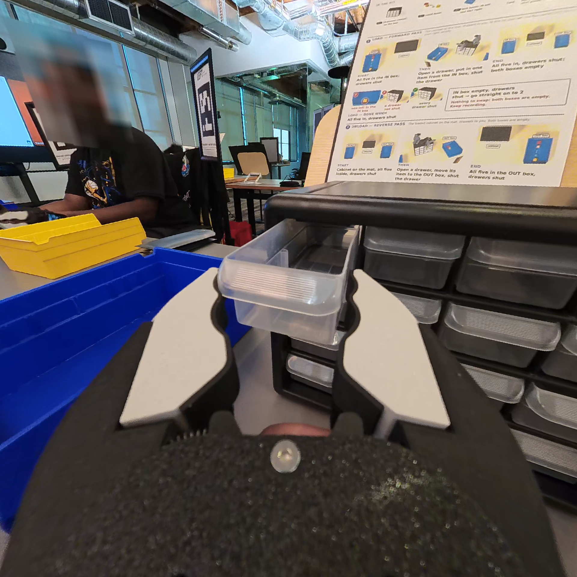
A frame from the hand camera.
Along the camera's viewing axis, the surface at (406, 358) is 7.5 cm out.
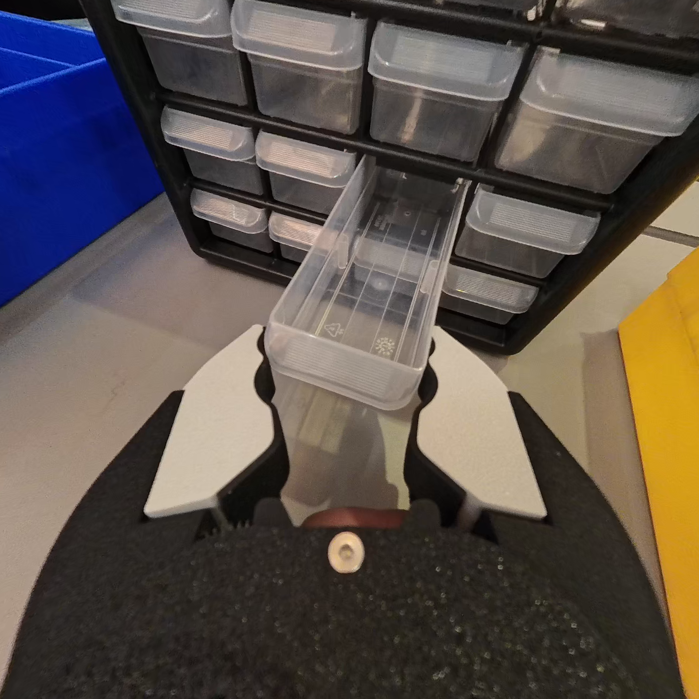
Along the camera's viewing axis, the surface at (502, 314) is 19.8 cm out.
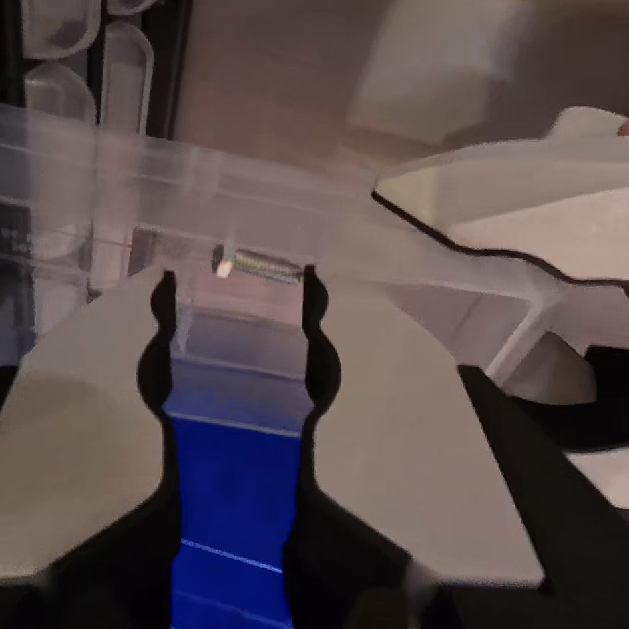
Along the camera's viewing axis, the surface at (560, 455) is 8.2 cm out.
